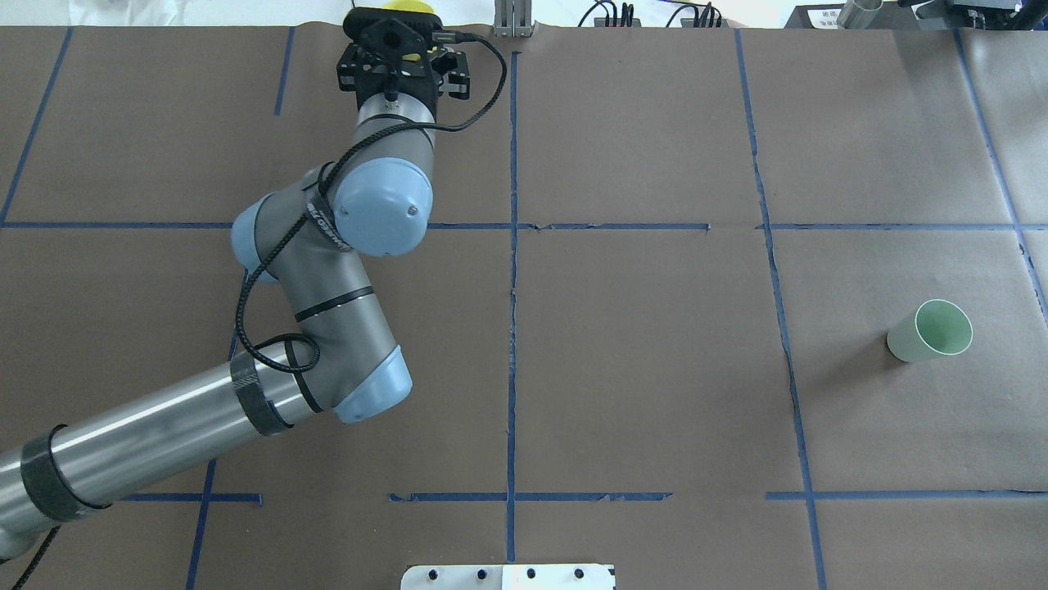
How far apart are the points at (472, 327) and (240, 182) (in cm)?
45.4
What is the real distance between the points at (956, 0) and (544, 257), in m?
1.06
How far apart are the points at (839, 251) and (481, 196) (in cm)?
56.7
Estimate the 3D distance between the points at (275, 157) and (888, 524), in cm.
104.6
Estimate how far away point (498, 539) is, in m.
0.73
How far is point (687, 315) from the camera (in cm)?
85.0
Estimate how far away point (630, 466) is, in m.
0.77
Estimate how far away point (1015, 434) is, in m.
0.79
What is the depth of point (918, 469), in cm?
77.2
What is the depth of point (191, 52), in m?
1.02
